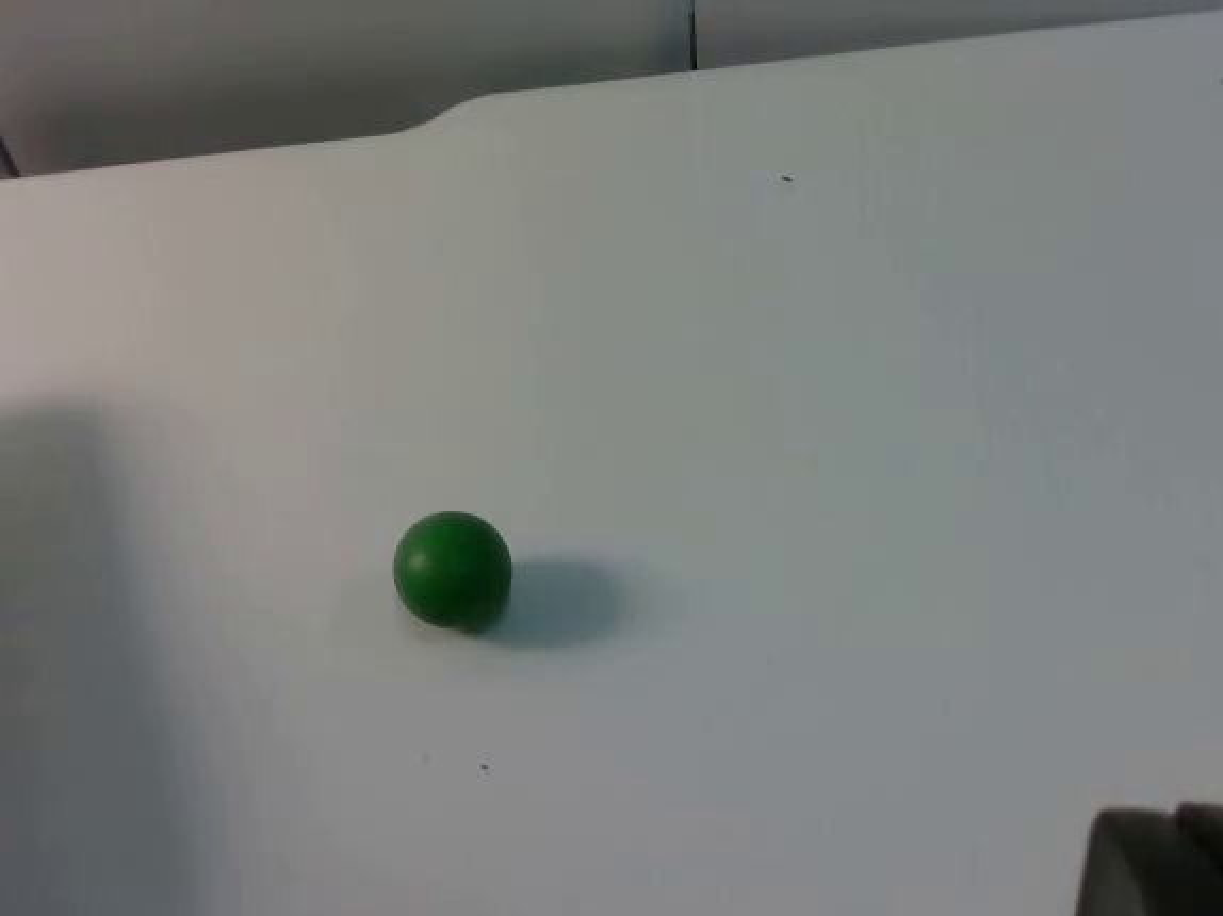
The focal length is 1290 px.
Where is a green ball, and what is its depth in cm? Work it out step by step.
Position in the image: (452, 563)
Opposite edges: (396, 559), (509, 580)
Size in pixels = √((509 - 396)² + (580 - 559)²) = 115 px
Physical size ≈ 4.0 cm
Distance from the camera = focal length · physical size / size in pixels = 1290 · 4.0 / 115 = 44.9 cm
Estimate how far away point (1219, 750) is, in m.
0.437
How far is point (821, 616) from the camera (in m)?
0.481
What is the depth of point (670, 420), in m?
0.554
